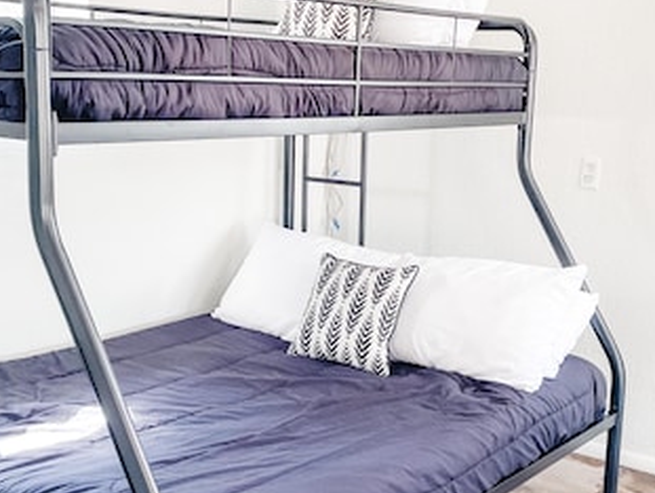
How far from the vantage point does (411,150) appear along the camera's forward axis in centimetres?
371

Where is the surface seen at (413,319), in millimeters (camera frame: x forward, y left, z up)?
(2925, -243, -205)

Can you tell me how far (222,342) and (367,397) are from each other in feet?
2.09

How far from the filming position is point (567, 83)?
333 centimetres

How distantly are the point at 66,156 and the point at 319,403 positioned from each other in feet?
3.42

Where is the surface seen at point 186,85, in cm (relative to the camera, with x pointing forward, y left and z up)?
(194, 26, 30)

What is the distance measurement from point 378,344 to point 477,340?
0.27 m

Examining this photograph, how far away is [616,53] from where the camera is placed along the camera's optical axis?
3220 mm

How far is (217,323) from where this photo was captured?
10.9 ft

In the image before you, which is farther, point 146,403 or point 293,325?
point 293,325

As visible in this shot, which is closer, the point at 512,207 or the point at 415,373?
the point at 415,373

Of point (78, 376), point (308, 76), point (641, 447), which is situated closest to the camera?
point (308, 76)

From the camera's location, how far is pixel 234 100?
6.75 feet

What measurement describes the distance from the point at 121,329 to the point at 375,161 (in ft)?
3.74

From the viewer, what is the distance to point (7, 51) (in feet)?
5.56

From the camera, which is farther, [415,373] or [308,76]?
[415,373]

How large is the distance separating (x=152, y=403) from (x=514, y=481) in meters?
0.90

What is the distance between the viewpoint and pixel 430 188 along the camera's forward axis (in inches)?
146

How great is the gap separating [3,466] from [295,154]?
6.26ft

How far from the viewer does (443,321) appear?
2.89 meters

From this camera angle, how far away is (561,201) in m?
3.39

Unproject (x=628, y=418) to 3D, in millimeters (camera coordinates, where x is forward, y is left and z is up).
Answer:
(3326, -966, -551)

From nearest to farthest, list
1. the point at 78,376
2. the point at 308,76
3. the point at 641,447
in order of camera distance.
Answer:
the point at 308,76
the point at 78,376
the point at 641,447
